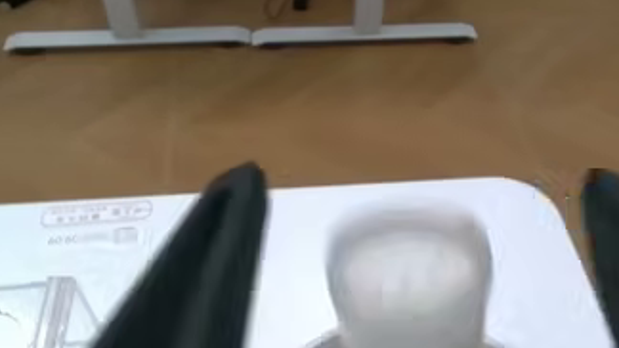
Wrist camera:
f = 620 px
How far are point (123, 182) and point (509, 88) from each other?
A: 3.1 ft B: 1.6 ft
A
How far is point (176, 218) from where the picture was taken?
A: 0.6 ft B: 1.0 ft
B
Would you say point (123, 182) is behind point (302, 79), depth-wise, from the camera's view?
A: No B: Yes
A
From where this photo was taken, how far away is point (509, 88)?
A: 2.3 ft B: 5.0 ft C: 1.1 ft
B
Which of the two, point (113, 161) or point (562, 285), is further from the camera?
A: point (562, 285) B: point (113, 161)
B
